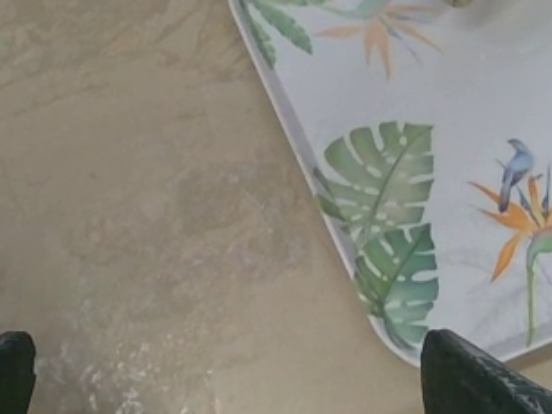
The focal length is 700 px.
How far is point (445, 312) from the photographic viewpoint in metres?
0.382

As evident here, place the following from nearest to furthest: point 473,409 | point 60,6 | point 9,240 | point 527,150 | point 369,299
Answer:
point 473,409
point 369,299
point 527,150
point 9,240
point 60,6

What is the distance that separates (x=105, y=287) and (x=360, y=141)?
0.579 feet

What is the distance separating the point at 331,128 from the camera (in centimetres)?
42.9

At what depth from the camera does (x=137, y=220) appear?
43.0cm

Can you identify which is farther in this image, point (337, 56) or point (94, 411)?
point (337, 56)

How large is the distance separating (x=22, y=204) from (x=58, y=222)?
29 millimetres

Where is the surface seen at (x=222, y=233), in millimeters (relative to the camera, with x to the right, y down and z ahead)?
(-33, 16, 419)

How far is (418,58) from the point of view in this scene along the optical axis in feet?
1.427

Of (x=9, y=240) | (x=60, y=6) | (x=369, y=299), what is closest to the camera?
(x=369, y=299)

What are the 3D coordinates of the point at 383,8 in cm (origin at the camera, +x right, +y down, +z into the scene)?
(6.8, -12.6, 45.1)

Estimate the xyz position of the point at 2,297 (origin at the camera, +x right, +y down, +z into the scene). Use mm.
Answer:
(-168, 56, 425)

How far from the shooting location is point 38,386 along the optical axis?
40.3 centimetres

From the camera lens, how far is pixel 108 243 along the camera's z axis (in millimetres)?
428

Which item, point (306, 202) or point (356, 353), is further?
point (306, 202)

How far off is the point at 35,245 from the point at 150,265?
7.8 cm

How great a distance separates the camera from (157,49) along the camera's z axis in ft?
1.545

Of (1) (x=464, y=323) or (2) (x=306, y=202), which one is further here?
(2) (x=306, y=202)

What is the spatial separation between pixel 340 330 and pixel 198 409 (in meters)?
0.091

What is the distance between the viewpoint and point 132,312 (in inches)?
16.15

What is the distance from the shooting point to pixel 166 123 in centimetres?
45.1

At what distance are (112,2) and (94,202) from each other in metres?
0.148

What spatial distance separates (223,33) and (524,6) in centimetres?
19.0
